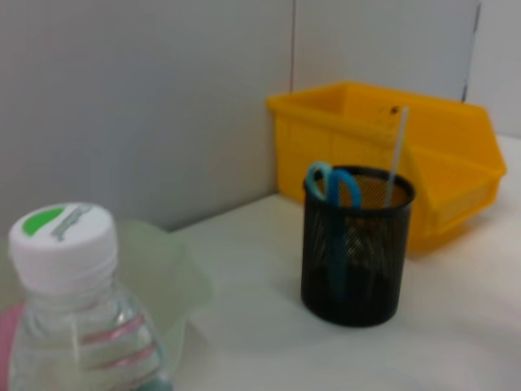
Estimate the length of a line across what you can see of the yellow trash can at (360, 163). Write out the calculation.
Physical size ≈ 24.3 cm
Edges: (274, 148), (497, 189)
Apparent size = √((497 − 274)² + (189 − 148)²) = 227 px
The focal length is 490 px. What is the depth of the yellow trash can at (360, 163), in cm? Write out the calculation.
Distance from the camera = focal length × physical size ÷ apparent size = 490 × 24.3 ÷ 227 = 52.5 cm
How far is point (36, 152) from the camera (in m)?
0.41
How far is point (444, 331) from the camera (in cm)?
39.5
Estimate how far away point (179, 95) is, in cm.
48.3
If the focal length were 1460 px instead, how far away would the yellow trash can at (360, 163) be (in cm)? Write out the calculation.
Distance from the camera = focal length × physical size ÷ apparent size = 1460 × 24.3 ÷ 227 = 156.3 cm
